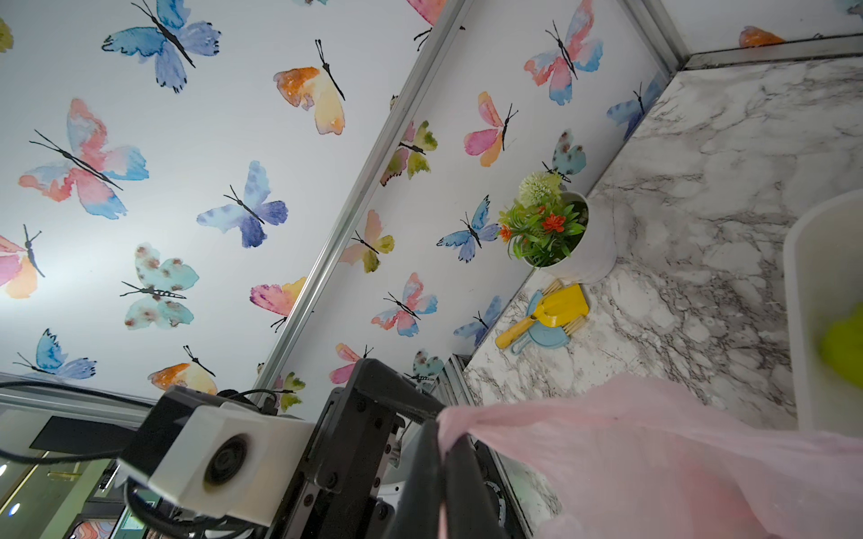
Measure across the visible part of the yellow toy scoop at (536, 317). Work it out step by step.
Real size ≈ 15.8 cm
Edges: (505, 331), (584, 298)
Size in pixels = √((584 - 505)² + (331 - 298)²) = 86 px
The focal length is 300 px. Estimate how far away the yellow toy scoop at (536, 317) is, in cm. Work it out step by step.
Depth = focal length · real size / size in pixels = 300 · 15.8 / 86 = 55.1 cm
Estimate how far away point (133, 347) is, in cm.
54.4
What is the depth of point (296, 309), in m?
0.567
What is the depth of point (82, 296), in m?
0.495
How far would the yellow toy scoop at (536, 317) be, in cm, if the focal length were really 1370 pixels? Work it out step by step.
Depth = focal length · real size / size in pixels = 1370 · 15.8 / 86 = 251.7 cm
